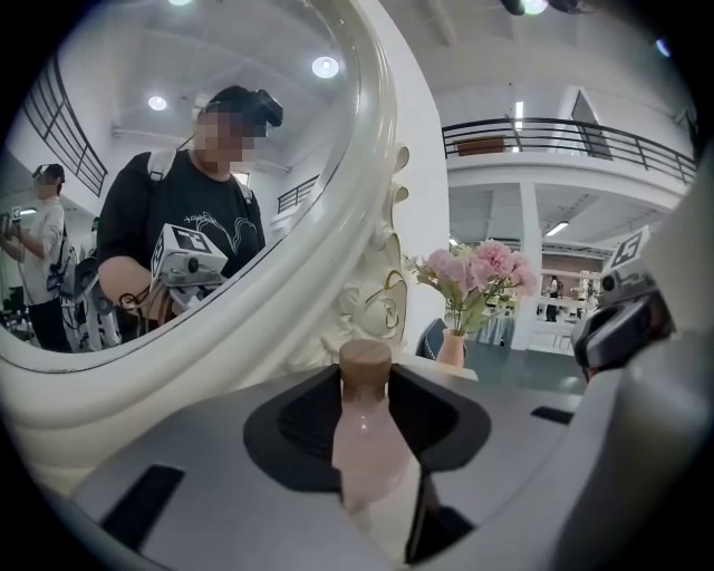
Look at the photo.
Input: At which pixel can you see a flat cylindrical cap, and how far away, in cm?
Output: <365, 365>, 9 centimetres
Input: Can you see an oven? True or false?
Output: False.
Input: Estimate the camera's range to point <451, 145>.
Output: About 232 centimetres.
